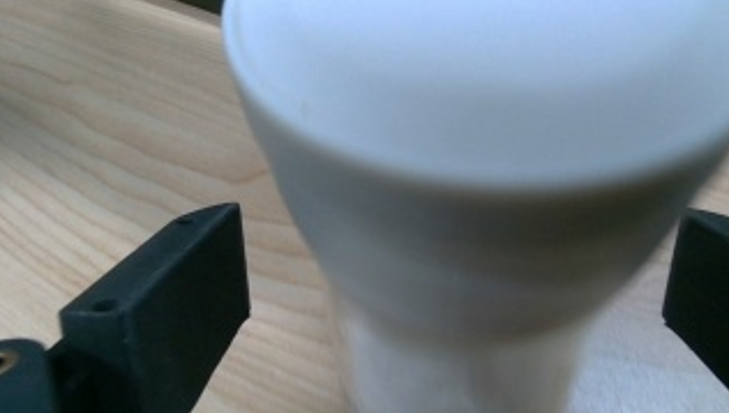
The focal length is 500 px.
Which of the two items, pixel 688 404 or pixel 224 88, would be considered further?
pixel 224 88

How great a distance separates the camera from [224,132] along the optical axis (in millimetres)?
272

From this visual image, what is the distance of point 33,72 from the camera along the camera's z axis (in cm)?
31.7

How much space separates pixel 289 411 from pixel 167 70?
216 mm

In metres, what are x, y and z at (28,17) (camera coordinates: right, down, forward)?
(-0.224, -0.128, 0.353)

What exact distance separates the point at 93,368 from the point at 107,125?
0.823 ft

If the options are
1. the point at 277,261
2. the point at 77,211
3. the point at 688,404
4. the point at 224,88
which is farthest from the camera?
the point at 224,88

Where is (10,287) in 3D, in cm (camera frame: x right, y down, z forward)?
(-15.1, 3.4, 23.0)

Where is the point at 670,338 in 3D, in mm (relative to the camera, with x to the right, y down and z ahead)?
(118, 51, 185)

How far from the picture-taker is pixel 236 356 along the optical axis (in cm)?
20.2

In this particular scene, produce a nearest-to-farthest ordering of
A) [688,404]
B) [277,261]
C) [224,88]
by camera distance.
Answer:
[688,404] < [277,261] < [224,88]

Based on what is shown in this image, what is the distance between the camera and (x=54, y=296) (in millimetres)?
225

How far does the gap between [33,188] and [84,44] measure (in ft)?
0.377

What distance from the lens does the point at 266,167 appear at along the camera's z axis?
10.03 inches

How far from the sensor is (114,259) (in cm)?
23.3

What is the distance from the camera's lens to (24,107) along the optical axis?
0.981 ft

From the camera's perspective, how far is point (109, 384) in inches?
2.58

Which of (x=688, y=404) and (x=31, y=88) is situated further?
(x=31, y=88)

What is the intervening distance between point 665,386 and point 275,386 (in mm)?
144

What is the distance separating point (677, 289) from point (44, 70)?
0.353 m

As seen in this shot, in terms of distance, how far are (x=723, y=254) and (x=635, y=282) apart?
13.5cm

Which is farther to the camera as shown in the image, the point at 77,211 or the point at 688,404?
the point at 77,211

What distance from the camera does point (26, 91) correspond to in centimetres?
30.7
